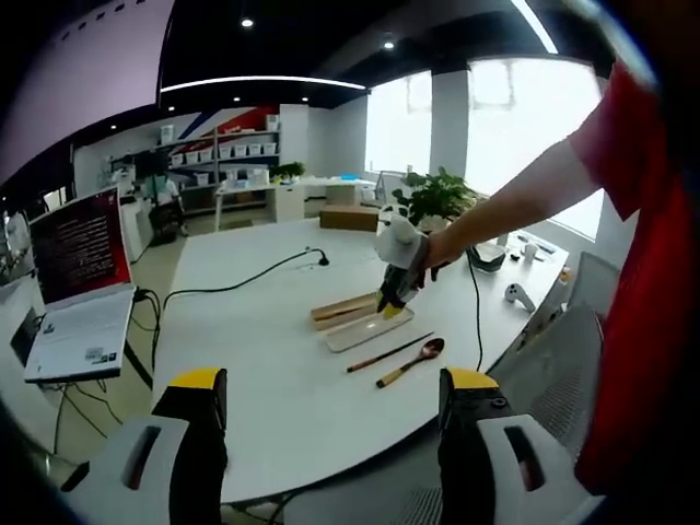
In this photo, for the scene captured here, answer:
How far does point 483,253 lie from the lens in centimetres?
96.2

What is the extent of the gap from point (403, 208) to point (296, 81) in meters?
5.324

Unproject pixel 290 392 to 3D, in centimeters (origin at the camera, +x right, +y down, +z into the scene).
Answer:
(-9.1, 21.8, 35.1)

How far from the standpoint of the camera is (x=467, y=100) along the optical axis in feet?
7.040

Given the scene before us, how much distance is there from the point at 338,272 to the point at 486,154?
109.09 inches

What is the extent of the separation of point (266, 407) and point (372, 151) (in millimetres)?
5024

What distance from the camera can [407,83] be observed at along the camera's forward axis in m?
3.142

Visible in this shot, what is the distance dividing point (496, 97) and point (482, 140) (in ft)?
2.157

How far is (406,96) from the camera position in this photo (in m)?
3.274

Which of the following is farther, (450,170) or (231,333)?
(450,170)

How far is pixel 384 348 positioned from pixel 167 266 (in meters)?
3.221

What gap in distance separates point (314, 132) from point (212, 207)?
3351mm

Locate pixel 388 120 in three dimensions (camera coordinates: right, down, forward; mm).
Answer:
(894, -2841, 3850)

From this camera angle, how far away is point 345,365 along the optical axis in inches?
16.30

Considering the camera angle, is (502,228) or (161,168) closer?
(502,228)

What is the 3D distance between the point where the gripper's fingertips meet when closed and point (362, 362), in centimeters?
33.1

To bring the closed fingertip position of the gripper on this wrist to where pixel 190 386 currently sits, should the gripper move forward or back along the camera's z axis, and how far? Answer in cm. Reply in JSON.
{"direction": "back", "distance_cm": 4.7}

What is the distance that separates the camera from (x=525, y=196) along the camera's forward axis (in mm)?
252

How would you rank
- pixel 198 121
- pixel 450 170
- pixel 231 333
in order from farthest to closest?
pixel 198 121
pixel 450 170
pixel 231 333

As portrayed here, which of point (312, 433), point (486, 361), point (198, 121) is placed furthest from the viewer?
point (198, 121)

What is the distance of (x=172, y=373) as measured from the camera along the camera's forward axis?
33.4 cm

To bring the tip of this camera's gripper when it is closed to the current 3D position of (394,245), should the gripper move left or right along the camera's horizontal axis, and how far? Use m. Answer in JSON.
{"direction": "right", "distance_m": 0.082}

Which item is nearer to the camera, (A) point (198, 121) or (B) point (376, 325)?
(B) point (376, 325)

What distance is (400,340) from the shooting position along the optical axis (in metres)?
0.479

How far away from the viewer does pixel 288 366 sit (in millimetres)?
403

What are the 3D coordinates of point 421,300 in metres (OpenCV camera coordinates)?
(0.221, 0.098, 0.624)

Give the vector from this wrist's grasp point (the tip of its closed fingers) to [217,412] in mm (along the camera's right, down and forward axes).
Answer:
(-49, 10, -54)
